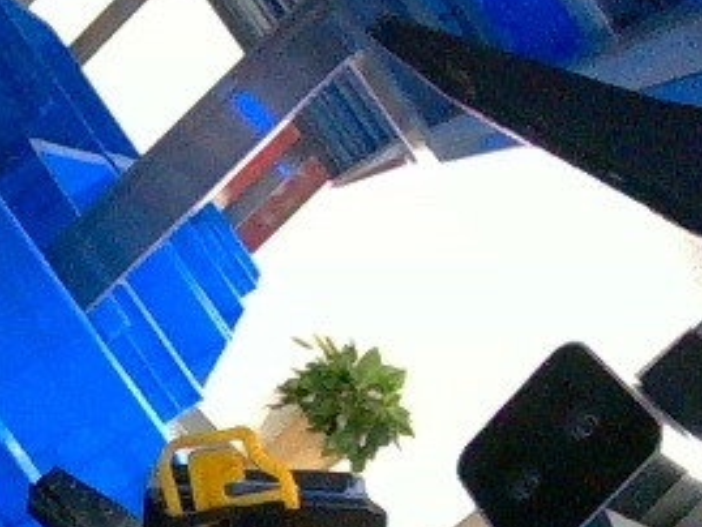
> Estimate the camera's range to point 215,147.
~94.8 cm
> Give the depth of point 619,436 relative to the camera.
~19.8 cm
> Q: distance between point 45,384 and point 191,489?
~71.1 cm
